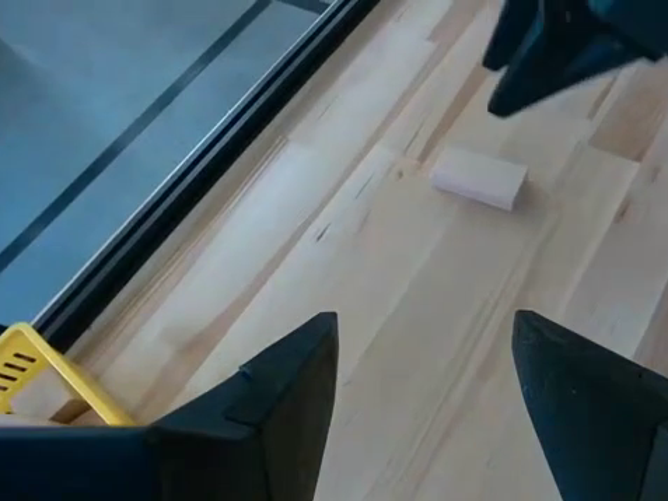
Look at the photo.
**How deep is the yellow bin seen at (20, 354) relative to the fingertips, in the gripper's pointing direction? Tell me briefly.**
About 5.2 inches along the axis.

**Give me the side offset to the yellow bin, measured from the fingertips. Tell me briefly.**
9.0 inches left to line up with the yellow bin.

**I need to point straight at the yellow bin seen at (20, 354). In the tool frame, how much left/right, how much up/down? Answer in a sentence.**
The alignment correction needed for the yellow bin seen at (20, 354) in the gripper's frame is 9.0 inches left and 3.5 inches down.

